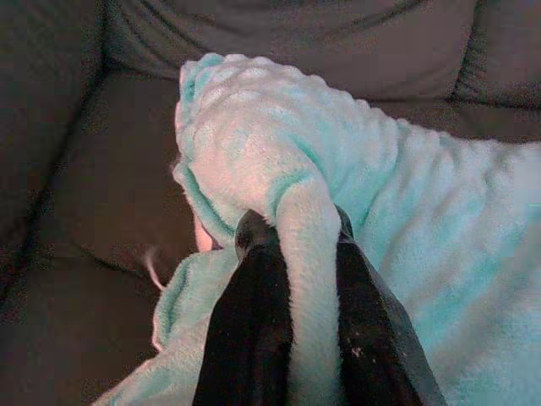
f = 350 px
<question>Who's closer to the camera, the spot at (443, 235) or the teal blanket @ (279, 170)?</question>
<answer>Looks like the teal blanket @ (279, 170).</answer>
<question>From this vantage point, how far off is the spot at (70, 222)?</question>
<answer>I'd estimate 29.1 centimetres.</answer>
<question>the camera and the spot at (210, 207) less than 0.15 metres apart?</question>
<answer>Yes.</answer>
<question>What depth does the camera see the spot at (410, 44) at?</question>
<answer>44.9 centimetres.</answer>
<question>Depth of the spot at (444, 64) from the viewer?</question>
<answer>Approximately 48.2 centimetres.</answer>
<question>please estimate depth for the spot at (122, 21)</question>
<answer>Looks like 38.3 centimetres.</answer>
